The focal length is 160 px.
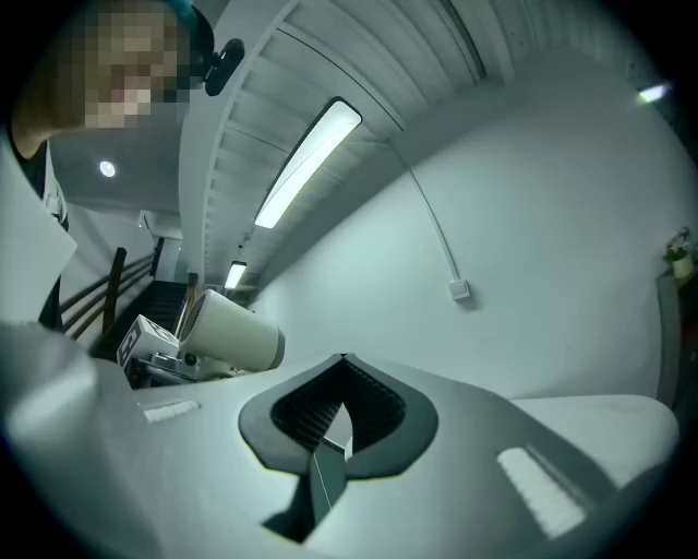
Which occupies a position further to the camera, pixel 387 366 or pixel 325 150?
pixel 325 150

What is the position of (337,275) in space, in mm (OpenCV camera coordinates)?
(-101, -23, 1403)

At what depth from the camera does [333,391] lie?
0.301 feet

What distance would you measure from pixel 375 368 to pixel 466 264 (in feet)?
2.703

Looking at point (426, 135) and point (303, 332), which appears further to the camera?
point (303, 332)

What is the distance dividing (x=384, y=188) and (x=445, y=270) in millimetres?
732

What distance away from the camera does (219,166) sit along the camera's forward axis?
101.1cm

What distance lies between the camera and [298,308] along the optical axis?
6.272 ft

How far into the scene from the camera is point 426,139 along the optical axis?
83.9cm

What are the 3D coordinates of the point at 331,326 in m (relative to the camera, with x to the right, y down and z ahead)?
(-0.162, 0.430, 1.416)

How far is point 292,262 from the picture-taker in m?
2.135

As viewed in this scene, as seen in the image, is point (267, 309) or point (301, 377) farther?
point (267, 309)

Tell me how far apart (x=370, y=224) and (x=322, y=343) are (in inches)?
45.11

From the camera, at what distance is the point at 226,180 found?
1166 millimetres

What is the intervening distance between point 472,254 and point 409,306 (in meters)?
0.431

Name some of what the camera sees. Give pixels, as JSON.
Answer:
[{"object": "dryer", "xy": [231, 333]}]

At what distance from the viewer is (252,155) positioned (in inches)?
40.43

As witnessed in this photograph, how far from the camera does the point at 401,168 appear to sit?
38.83 inches
